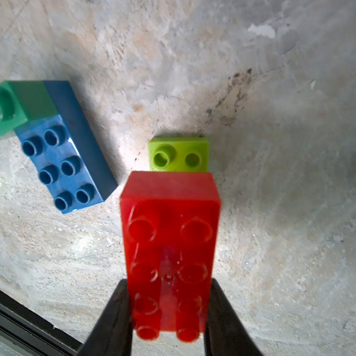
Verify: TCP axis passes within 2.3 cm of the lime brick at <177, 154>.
No
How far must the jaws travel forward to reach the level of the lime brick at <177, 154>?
0.034 m.
